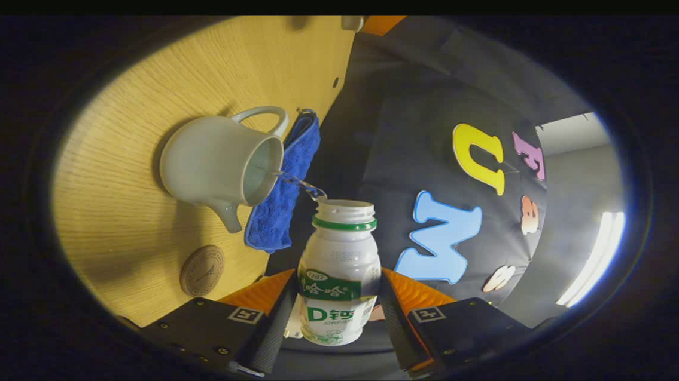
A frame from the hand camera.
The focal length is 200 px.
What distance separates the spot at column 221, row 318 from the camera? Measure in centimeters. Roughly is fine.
5
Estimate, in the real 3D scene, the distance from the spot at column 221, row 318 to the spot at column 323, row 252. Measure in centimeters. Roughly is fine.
7
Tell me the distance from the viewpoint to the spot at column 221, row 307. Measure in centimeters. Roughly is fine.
6
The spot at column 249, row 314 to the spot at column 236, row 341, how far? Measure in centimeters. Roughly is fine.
2
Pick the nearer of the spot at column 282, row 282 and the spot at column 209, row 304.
spot at column 209, row 304
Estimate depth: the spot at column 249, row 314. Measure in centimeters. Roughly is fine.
6
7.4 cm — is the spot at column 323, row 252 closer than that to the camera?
No
